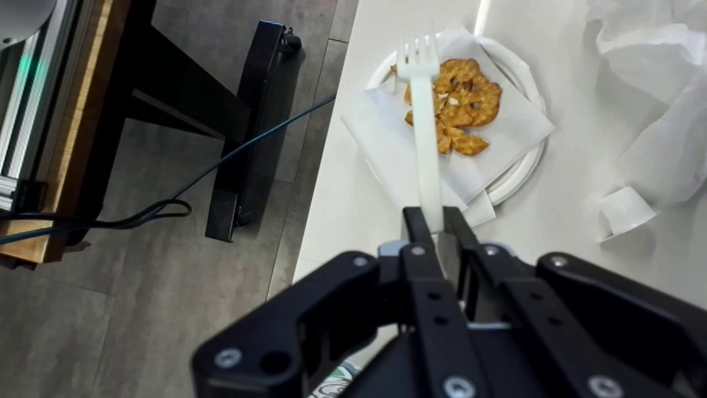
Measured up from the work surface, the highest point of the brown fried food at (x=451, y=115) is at 19 mm.
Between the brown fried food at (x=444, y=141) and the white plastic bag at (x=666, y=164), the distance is 164 mm.
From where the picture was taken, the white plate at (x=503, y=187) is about 326 mm away.
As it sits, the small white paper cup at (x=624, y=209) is 26 mm tall.
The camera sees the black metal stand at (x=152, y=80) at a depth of 644 mm.
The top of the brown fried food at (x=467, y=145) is 19 mm above the work surface.
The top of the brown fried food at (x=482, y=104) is 17 mm above the work surface.
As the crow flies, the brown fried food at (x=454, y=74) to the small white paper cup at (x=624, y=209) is 169 mm.
